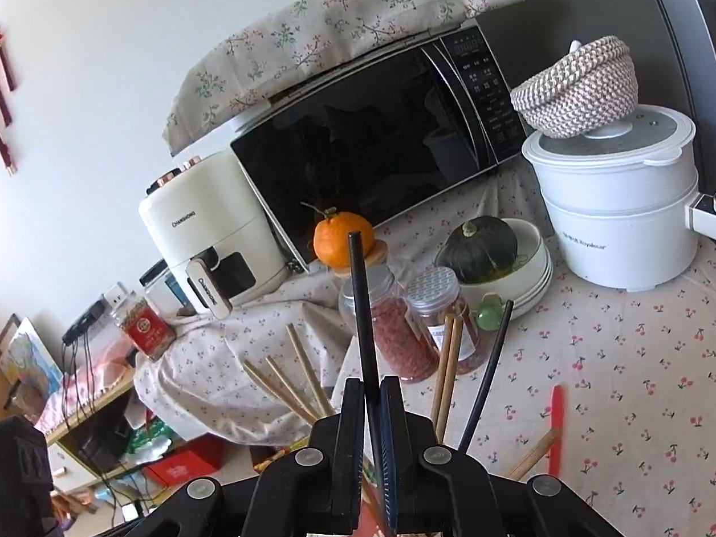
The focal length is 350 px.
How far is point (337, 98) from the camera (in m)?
0.459
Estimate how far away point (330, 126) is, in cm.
48.0
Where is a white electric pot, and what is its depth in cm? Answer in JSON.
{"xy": [626, 207], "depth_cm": 28.3}
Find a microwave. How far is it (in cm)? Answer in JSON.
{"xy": [411, 119], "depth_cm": 49.3}
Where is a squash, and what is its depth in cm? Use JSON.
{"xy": [329, 243], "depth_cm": 45.1}
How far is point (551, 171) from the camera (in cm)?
33.2
